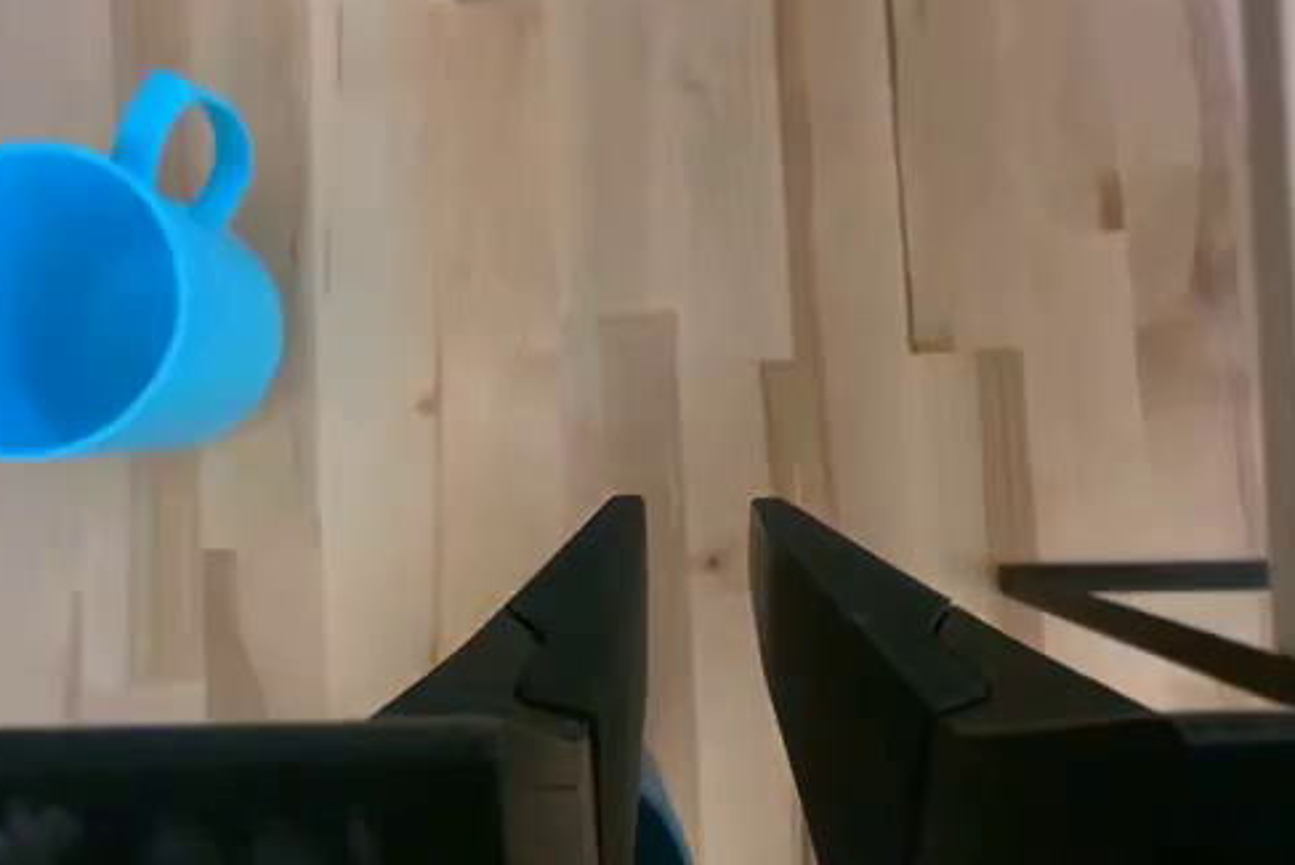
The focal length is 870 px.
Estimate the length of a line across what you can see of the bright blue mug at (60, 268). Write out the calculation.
Physical size: about 8.6 cm
Edge pixels: (37, 143), (94, 455)
Size in the image = sqrt((94 - 37)^2 + (455 - 143)^2) = 317 px
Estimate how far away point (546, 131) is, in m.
0.330
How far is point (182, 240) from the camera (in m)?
0.237
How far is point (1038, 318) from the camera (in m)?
0.330
